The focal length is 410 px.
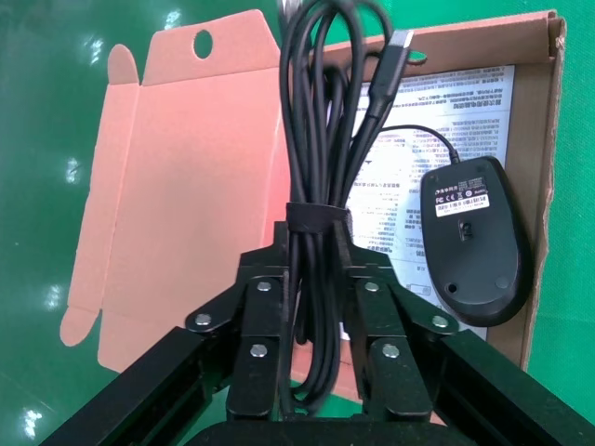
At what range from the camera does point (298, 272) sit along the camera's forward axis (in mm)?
159

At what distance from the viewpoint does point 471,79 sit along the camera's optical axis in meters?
0.269

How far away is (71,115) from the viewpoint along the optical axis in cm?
49.4

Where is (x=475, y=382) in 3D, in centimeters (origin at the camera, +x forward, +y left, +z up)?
(9.2, -4.0, -3.6)

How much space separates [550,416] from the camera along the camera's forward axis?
0.079 meters

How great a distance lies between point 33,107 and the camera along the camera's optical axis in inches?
21.33

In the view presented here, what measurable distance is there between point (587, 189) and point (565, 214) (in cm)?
1.8

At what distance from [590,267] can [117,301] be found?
0.375 metres

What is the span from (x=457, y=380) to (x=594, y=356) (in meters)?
0.182

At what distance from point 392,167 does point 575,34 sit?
0.427 ft

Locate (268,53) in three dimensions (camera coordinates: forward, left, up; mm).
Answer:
(322, 23, 135)

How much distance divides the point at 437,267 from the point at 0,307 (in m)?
0.557

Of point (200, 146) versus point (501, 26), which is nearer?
point (501, 26)

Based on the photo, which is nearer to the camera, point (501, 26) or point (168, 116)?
point (501, 26)

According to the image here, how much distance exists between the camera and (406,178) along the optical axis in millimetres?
284

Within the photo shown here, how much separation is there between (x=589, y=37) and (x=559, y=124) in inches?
2.07

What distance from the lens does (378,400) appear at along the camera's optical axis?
84 mm

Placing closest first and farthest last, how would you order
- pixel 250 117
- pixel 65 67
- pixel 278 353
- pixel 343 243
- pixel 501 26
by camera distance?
1. pixel 278 353
2. pixel 343 243
3. pixel 501 26
4. pixel 250 117
5. pixel 65 67

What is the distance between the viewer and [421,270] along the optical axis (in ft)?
0.887

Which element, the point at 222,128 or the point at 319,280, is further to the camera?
the point at 222,128

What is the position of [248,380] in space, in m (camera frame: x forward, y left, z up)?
(0.085, 0.010, -0.034)

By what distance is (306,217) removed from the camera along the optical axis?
0.152 meters

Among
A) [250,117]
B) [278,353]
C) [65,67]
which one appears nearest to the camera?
[278,353]
